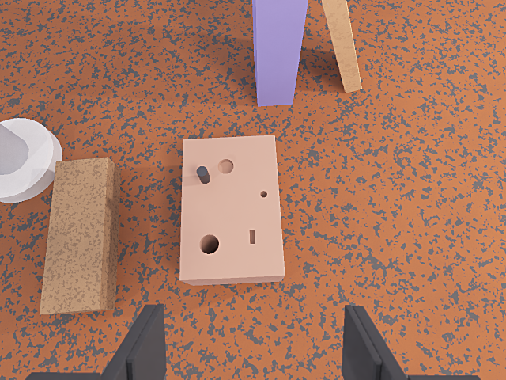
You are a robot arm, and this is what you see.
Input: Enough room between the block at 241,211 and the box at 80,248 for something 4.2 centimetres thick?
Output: Yes.
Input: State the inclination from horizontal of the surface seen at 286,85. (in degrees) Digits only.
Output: 90
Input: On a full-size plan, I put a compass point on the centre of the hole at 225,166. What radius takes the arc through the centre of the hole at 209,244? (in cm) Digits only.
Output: 6.9
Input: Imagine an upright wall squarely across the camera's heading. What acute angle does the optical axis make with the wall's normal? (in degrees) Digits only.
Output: 71
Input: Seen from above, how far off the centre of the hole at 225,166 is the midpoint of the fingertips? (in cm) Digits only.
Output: 13.0
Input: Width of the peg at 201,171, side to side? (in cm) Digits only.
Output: 0.9
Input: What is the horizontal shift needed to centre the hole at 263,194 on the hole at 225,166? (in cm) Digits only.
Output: 4.2
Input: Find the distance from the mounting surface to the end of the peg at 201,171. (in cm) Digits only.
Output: 1.8
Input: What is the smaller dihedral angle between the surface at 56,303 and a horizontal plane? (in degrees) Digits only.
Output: 0
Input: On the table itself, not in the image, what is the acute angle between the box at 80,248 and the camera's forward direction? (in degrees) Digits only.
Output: 1
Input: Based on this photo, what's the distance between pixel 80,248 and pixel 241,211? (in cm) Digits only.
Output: 14.8
